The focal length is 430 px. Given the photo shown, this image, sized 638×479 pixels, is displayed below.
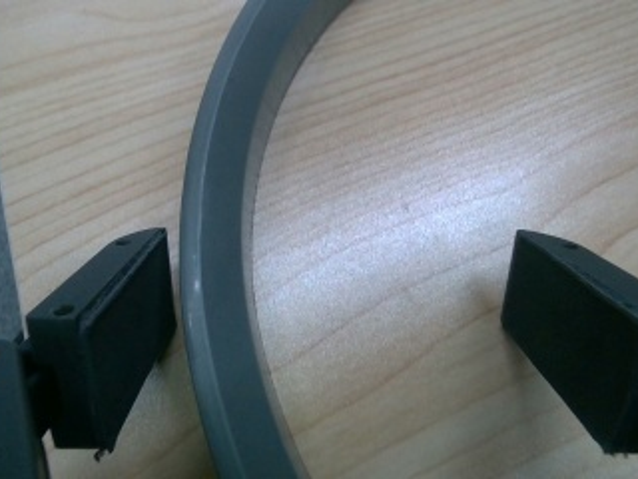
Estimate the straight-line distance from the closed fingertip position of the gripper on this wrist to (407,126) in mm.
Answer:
45

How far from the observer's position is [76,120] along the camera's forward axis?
119 mm

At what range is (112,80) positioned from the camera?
12.4 cm

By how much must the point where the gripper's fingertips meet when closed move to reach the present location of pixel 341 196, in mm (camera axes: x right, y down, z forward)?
(1, -19, 1)

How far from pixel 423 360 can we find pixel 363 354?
0.014 m

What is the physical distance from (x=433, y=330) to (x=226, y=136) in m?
0.065

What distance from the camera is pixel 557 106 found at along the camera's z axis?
12.7 cm

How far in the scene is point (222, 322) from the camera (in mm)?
71

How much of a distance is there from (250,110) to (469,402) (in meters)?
0.080

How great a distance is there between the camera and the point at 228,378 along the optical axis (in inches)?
2.67

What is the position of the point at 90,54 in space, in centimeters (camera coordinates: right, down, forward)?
(-6.9, -5.6, 12.7)

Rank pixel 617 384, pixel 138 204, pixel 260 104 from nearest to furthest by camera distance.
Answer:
pixel 617 384, pixel 260 104, pixel 138 204

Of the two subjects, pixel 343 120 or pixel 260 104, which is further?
pixel 343 120

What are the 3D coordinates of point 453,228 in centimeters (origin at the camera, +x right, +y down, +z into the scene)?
(3.5, -0.3, 11.4)

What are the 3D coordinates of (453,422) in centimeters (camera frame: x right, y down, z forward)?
(3.0, 4.1, 9.8)

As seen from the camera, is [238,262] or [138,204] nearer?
[238,262]

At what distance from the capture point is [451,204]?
11.6 cm

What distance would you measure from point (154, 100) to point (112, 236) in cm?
4.2

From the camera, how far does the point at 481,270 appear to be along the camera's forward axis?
110 millimetres

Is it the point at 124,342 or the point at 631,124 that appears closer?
the point at 124,342

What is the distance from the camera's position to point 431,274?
109 millimetres

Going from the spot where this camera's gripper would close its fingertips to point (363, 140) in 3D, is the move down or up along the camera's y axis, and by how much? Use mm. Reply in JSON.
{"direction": "up", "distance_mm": 35}

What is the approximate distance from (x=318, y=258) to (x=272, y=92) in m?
0.041

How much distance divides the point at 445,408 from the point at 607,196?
72 mm

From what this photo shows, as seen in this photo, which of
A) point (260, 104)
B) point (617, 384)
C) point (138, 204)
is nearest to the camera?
point (617, 384)

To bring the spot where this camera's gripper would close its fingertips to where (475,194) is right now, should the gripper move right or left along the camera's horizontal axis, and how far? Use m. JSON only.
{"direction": "right", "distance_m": 0.037}

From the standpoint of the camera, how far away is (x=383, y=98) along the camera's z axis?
0.126 m
